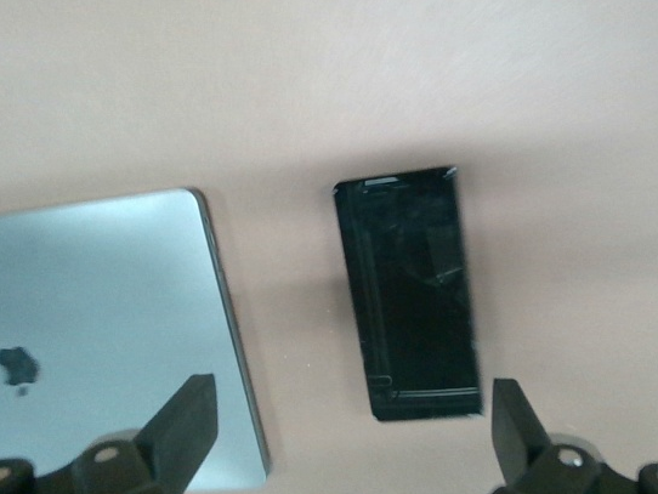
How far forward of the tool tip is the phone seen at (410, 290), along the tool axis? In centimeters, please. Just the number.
11.6
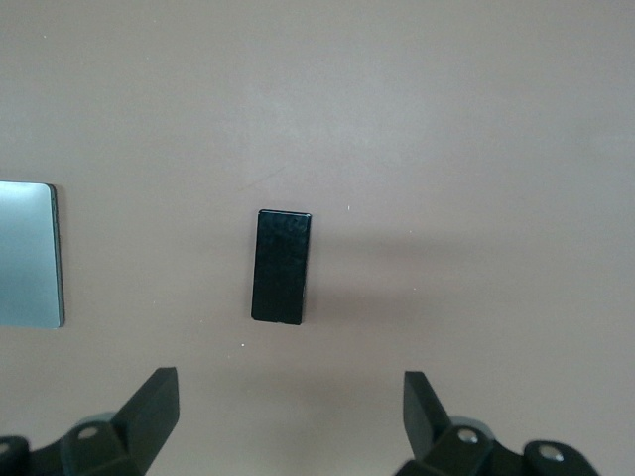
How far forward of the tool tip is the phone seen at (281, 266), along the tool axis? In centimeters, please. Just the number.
36.7
